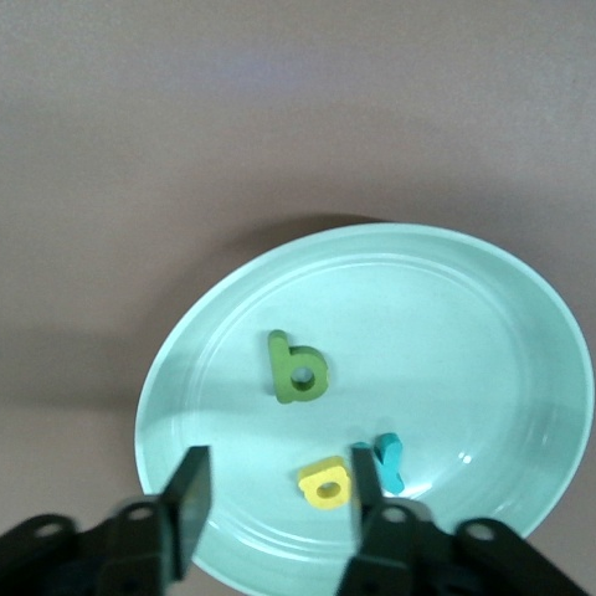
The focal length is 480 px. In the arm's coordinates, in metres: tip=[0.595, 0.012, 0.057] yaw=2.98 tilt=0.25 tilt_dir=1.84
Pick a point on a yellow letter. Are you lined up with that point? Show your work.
Yellow letter: at (324, 482)
Spot straight below the gripper: (276, 399)
Offset right in the picture ≈ 0.021 m
Offset up in the picture ≈ -0.049 m
Picture right, in the arm's axes = (cos(yaw), sin(yaw)) = (cos(2.98), sin(2.98)) = (-0.987, 0.161)
Picture up, in the arm's axes = (-sin(yaw), cos(yaw)) = (-0.161, -0.987)
Move = offset right × picture right + offset up × picture up = 0.021 × (-0.987, 0.161) + (-0.049) × (-0.161, -0.987) = (-0.013, 0.052) m
Goal = tip + move = (0.595, 0.012) + (-0.013, 0.052) = (0.582, 0.064) m
Length of the move = √((-0.013)² + 0.052²) = 0.054 m
Lined up (within 0.02 m)? 0.054 ≥ 0.02, so no
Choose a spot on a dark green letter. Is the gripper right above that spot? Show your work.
Dark green letter: at (296, 368)
Spot straight below the gripper: (276, 399)
Offset right in the picture ≈ 0.009 m
Offset up in the picture ≈ 0.013 m
Picture right, in the arm's axes = (cos(yaw), sin(yaw)) = (cos(2.98), sin(2.98)) = (-0.987, 0.161)
Picture up, in the arm's axes = (-sin(yaw), cos(yaw)) = (-0.161, -0.987)
Move = offset right × picture right + offset up × picture up = 0.009 × (-0.987, 0.161) + 0.013 × (-0.161, -0.987) = (-0.011, -0.011) m
Goal = tip + move = (0.595, 0.012) + (-0.011, -0.011) = (0.584, 0.001) m
Length of the move = √((-0.011)² + (-0.011)²) = 0.016 m
Lined up (within 0.02 m)? 0.016 < 0.02, so yes
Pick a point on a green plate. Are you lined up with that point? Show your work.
Green plate: at (499, 337)
Spot straight below the gripper: (276, 399)
Offset right in the picture ≈ 0.099 m
Offset up in the picture ≈ 0.024 m
Picture right, in the arm's axes = (cos(yaw), sin(yaw)) = (cos(2.98), sin(2.98)) = (-0.987, 0.161)
Picture up, in the arm's axes = (-sin(yaw), cos(yaw)) = (-0.161, -0.987)
Move = offset right × picture right + offset up × picture up = 0.099 × (-0.987, 0.161) + 0.024 × (-0.161, -0.987) = (-0.102, -0.008) m
Goal = tip + move = (0.595, 0.012) + (-0.102, -0.008) = (0.493, 0.004) m
Length of the move = √((-0.102)² + (-0.008)²) = 0.102 m
Lined up (within 0.02 m)? 0.102 ≥ 0.02, so no
